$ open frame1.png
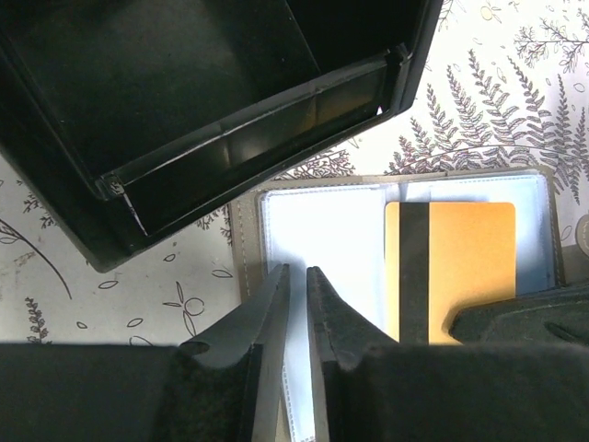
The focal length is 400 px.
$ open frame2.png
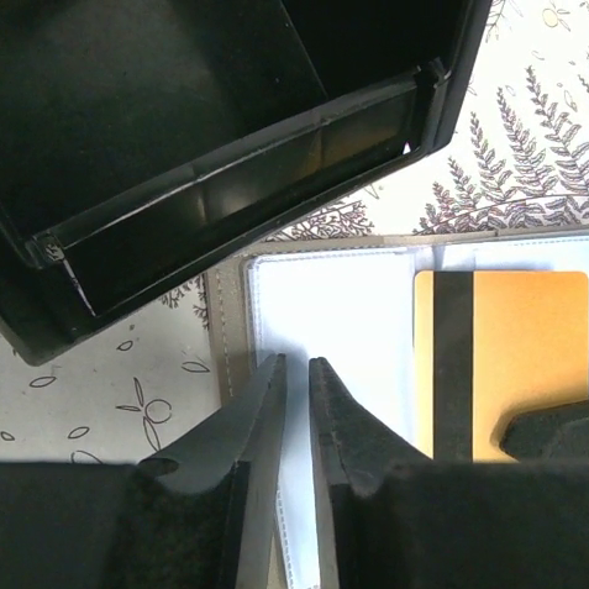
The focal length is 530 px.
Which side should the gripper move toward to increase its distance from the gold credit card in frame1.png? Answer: Left
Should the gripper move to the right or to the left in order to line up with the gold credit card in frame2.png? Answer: Right
